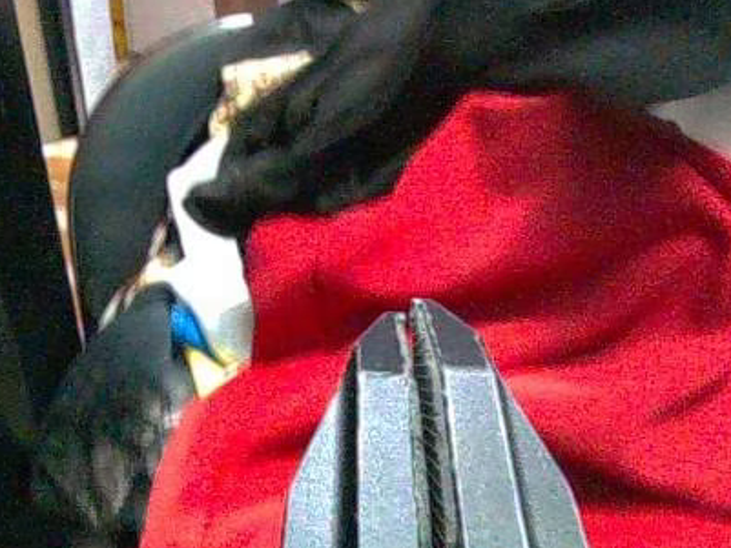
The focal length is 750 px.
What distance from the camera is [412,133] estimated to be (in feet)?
0.762

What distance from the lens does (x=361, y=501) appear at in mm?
74

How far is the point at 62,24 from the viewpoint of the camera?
3.198 feet

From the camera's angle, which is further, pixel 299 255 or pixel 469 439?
pixel 299 255

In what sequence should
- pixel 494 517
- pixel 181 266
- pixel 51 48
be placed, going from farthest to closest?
1. pixel 51 48
2. pixel 181 266
3. pixel 494 517

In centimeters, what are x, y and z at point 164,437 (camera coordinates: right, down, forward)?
(-7.5, 6.1, 27.0)

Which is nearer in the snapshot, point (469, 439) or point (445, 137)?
point (469, 439)

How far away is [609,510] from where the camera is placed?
0.195m

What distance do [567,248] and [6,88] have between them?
288 mm

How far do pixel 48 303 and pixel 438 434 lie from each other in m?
0.386

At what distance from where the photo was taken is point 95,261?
47.3cm

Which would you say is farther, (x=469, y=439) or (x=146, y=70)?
(x=146, y=70)

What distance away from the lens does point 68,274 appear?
0.452 meters

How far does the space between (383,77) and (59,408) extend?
0.670 feet

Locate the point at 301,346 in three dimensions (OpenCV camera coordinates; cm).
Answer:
(-2.2, 2.5, 24.8)

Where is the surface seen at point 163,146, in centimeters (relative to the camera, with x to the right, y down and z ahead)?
(-13.1, -8.2, 46.2)

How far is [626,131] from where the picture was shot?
8.20 inches

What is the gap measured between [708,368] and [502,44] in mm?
104

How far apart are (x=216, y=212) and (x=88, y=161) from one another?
0.810ft

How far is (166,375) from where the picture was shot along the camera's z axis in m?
0.279

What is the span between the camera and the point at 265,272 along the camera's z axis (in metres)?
0.243

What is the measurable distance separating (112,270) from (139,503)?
0.738 feet

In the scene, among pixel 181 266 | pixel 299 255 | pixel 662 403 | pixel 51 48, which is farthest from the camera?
pixel 51 48
